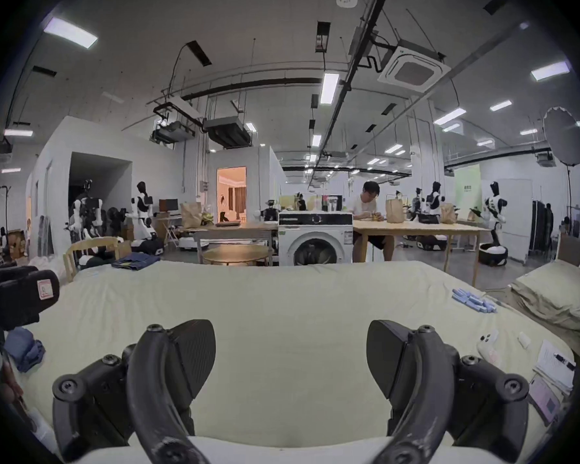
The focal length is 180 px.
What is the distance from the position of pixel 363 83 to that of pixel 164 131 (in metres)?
6.403

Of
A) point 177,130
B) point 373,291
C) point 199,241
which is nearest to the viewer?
point 373,291

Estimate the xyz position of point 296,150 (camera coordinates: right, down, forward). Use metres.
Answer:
(0.324, -3.818, 8.113)

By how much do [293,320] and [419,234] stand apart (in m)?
1.399

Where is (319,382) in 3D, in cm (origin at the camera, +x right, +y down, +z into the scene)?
(5.4, 27.8, 26.4)

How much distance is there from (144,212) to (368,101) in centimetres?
792.3

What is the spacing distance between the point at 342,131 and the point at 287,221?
8416 mm

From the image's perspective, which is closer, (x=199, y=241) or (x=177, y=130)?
(x=199, y=241)

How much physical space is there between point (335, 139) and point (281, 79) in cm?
567.5

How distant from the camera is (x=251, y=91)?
509.6 centimetres

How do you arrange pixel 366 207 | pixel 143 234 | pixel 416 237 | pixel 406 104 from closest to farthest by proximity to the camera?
pixel 366 207
pixel 143 234
pixel 416 237
pixel 406 104

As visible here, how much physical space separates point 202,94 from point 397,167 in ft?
26.913

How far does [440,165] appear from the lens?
479.4 cm

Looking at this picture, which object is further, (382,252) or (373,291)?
(382,252)

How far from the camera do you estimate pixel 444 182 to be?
190.37 inches

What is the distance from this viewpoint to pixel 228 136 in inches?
198.10

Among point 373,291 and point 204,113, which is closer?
point 373,291

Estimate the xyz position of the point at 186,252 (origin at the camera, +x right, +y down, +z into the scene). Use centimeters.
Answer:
(-222.3, 43.0, 356.1)

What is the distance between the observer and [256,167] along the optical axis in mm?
6139

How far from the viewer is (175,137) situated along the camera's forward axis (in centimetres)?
478.0

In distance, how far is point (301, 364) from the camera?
0.317 meters

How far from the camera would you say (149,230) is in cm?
305.5

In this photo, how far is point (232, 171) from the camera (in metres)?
6.494
